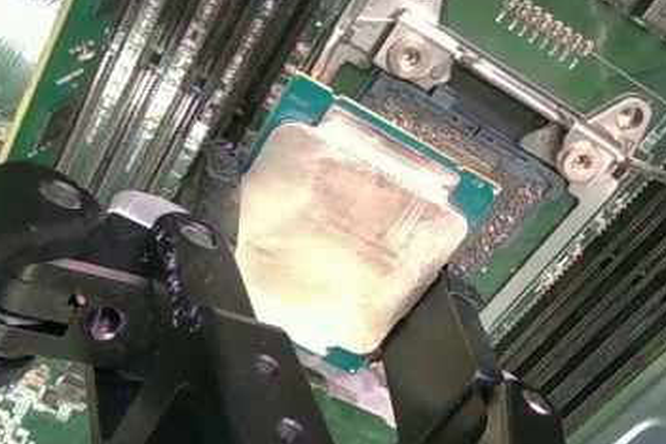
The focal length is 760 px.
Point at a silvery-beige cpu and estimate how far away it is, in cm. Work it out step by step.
Location: (348, 226)
Edges: (243, 173), (429, 283)
Size in the image = sqrt((429 - 243)^2 + (283 - 173)^2) = 216 px
Physical size ≈ 4.1 cm
Depth = focal length * physical size / size in the image = 760 * 4.1 / 216 = 14.4 cm
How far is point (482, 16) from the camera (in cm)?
15.2
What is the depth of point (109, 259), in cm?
11.0
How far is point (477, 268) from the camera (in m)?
0.185
